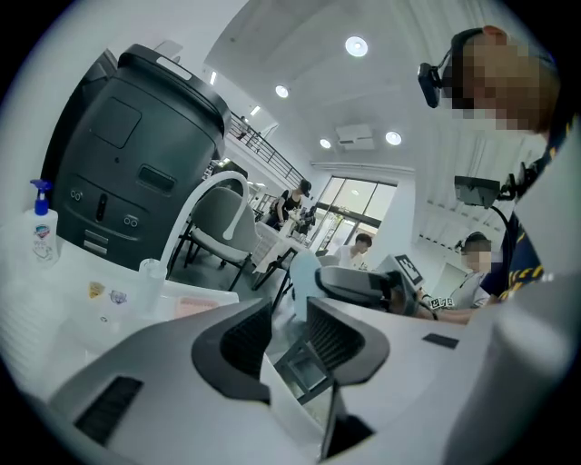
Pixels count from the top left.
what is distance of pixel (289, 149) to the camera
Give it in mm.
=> 5410
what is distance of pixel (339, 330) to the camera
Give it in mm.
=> 73
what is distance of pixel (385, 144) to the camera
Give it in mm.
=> 3644
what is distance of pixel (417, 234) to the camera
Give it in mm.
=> 2853
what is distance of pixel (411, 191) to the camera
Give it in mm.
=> 3466
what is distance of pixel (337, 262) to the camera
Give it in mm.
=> 1282
